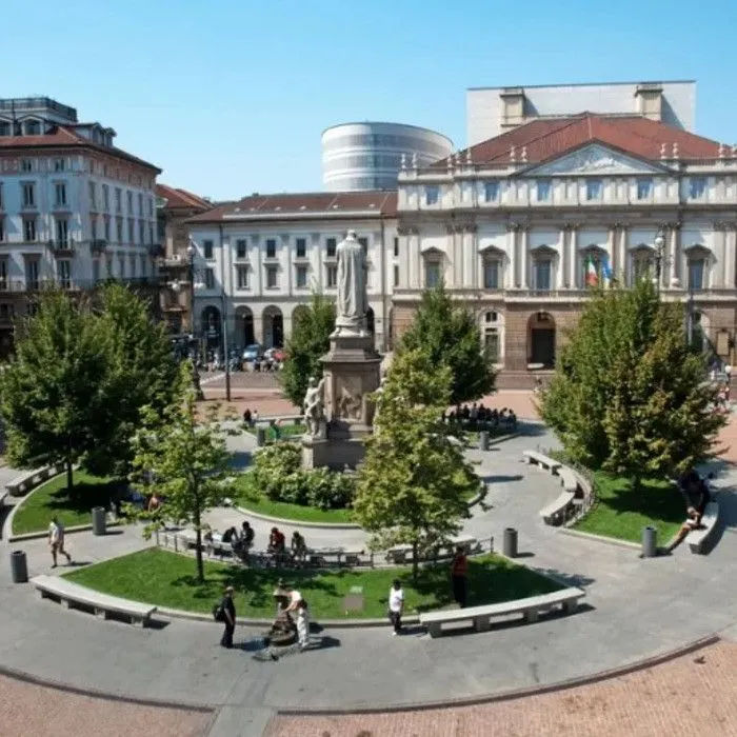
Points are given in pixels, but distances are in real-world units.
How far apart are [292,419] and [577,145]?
3212cm

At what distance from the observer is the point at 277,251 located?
253 feet

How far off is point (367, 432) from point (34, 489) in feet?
41.4

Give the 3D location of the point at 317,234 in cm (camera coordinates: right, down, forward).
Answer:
(-463, -1216, 7619)

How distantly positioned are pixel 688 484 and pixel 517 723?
14.9 meters

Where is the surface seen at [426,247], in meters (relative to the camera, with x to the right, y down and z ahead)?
(4.60, -9.49, 66.19)

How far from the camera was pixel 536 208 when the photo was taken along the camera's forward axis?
207 ft

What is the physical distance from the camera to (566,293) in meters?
63.6

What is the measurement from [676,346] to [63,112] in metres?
66.0

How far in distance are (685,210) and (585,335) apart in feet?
118

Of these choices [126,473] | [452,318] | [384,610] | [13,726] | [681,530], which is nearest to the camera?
[13,726]

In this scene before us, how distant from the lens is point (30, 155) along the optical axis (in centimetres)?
6738

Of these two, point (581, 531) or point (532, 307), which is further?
point (532, 307)

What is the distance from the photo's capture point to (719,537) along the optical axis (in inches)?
947

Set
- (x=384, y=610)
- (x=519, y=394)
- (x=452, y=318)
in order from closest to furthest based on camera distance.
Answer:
(x=384, y=610), (x=452, y=318), (x=519, y=394)

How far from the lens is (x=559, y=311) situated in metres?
63.7

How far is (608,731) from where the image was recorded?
14.2 metres

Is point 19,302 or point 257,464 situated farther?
point 19,302

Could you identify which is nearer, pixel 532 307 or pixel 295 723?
pixel 295 723

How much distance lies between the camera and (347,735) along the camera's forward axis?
1424 centimetres

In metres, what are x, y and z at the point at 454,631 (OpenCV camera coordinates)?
(1.84, 5.64, 18.05)

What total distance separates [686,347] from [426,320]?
56.8 feet

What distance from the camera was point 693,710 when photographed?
14.8 metres
